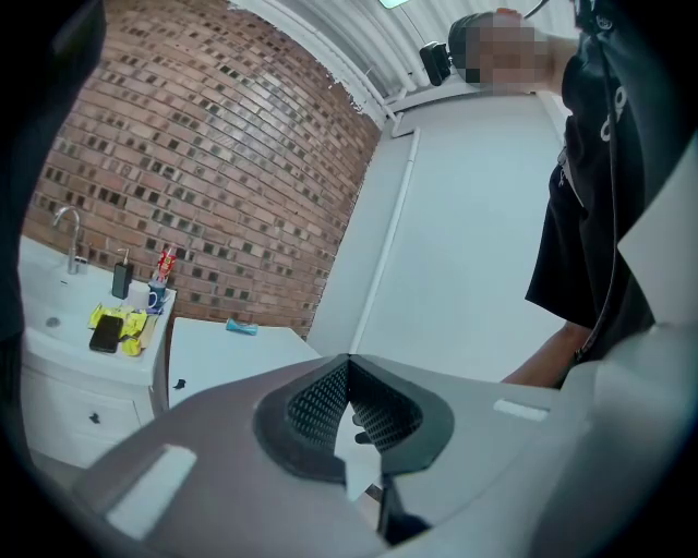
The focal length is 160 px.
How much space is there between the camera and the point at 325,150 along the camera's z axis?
0.902 meters

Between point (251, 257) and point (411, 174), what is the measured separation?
1.067 metres

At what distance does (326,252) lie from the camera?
3.630 ft

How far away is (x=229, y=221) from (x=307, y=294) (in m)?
0.630

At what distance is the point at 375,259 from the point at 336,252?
1.107ft

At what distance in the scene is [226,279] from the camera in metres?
0.699

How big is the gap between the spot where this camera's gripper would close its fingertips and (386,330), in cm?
74.0

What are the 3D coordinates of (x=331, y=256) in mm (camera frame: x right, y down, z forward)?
(-128, -137, 1139)

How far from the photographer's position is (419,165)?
0.895 meters

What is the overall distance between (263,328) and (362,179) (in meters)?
1.236

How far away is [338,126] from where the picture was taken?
0.909 meters

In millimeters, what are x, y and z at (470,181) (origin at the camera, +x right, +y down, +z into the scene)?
(632, -495, 673)

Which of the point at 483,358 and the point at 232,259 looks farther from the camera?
the point at 232,259

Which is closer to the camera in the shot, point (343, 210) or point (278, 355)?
point (278, 355)

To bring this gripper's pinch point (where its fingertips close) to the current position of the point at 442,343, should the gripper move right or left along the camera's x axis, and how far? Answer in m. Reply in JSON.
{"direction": "right", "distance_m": 0.386}

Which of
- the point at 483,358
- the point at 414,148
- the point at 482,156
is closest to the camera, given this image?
the point at 483,358

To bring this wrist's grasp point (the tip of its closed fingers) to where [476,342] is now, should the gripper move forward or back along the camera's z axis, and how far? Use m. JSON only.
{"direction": "forward", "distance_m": 0.422}

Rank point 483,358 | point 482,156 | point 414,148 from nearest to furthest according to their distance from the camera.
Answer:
point 483,358 < point 482,156 < point 414,148

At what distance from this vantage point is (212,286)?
654mm

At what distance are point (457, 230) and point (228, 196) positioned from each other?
42.58 inches

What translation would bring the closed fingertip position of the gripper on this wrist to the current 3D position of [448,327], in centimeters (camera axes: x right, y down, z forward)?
(41.2, 16.4, 50.8)

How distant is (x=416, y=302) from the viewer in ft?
2.413

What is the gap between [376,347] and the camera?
0.800 meters

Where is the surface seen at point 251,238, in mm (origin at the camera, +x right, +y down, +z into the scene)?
(-492, -192, 747)

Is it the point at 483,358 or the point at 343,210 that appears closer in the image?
the point at 483,358

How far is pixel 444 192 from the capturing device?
760 mm

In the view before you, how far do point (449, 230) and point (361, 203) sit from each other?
66.3 centimetres
